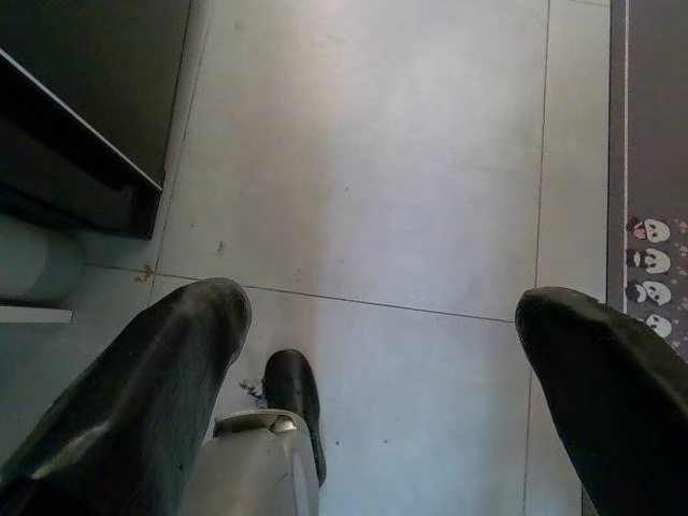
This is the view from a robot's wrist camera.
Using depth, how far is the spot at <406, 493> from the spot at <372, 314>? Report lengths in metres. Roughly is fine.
0.25 m
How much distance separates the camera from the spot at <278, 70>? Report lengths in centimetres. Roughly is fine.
70 cm
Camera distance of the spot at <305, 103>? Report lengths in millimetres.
695 mm
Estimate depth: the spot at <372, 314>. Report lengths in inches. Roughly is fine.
26 in
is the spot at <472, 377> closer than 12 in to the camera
no
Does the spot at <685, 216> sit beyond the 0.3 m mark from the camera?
yes
